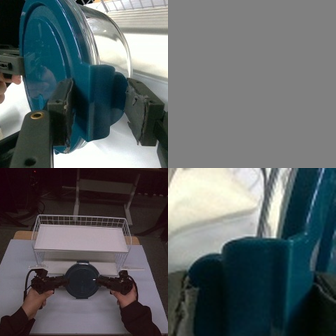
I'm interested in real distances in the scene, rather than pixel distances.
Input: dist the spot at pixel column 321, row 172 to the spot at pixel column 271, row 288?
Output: Roughly 0.035 m.
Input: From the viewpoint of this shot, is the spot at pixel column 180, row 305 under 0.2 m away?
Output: Yes.
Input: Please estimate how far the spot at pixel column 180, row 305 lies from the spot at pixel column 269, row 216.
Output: ~0.043 m
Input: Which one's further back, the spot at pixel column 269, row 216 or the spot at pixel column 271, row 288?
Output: The spot at pixel column 269, row 216 is the more distant one.
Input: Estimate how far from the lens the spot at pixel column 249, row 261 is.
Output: It's about 0.095 m away.
